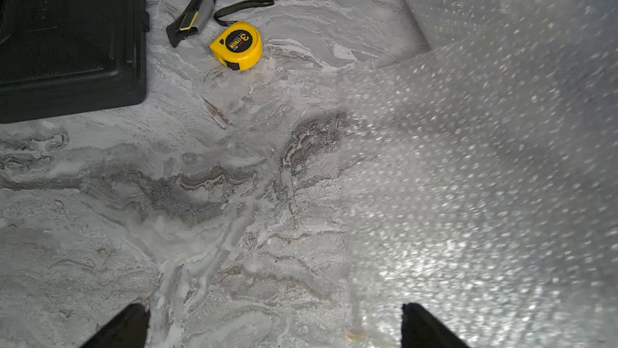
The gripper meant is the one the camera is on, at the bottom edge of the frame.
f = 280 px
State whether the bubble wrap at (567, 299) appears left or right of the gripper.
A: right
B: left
A
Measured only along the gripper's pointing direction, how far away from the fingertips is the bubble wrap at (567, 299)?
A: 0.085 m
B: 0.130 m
B
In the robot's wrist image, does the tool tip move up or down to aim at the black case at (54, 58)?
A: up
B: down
A
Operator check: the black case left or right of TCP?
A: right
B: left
B
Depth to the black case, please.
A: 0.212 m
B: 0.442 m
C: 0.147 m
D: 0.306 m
D
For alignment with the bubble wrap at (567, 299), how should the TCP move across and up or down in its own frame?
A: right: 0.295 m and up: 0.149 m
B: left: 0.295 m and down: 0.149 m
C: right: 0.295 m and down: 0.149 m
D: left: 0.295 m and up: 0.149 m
C
